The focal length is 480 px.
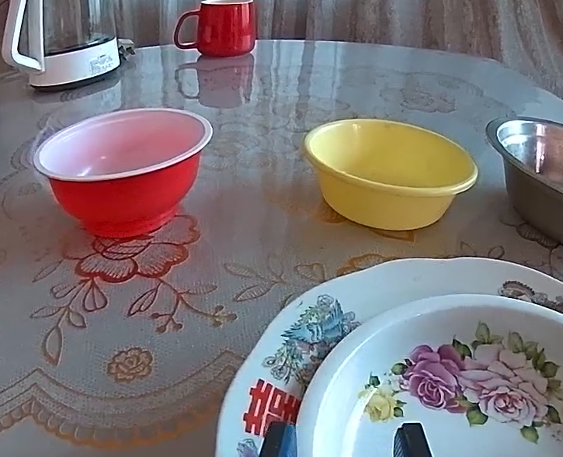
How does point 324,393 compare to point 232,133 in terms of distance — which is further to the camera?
point 232,133

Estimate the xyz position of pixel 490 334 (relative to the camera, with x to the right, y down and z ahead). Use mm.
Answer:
(87, 43, 181)

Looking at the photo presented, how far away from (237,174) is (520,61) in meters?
1.72

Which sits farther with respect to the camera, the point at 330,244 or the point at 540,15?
the point at 540,15

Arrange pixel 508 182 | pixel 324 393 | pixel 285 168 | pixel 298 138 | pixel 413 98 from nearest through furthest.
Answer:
pixel 324 393 → pixel 508 182 → pixel 285 168 → pixel 298 138 → pixel 413 98

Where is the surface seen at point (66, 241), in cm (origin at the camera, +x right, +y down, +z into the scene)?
(-13.9, 0.4, 28.6)

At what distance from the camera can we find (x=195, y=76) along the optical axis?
602 millimetres

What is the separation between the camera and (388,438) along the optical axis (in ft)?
0.50

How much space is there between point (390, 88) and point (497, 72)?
311mm

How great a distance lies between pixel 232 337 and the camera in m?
0.22

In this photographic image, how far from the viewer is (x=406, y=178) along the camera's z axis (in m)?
0.35

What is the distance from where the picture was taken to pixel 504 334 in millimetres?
181

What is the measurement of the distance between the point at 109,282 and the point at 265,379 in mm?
139

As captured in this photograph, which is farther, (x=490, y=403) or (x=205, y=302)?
(x=205, y=302)

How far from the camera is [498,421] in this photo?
15.9 cm

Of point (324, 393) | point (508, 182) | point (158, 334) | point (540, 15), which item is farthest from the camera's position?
point (540, 15)

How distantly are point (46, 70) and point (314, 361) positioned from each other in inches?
22.54

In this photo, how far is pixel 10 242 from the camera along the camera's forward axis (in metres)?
0.29

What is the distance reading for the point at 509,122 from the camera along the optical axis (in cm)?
35.0

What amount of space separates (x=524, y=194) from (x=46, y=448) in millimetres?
319

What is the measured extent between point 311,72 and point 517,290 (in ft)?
1.62

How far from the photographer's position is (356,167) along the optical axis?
0.35 m

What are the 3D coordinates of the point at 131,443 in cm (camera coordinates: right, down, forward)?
(-6.2, 8.2, 17.0)
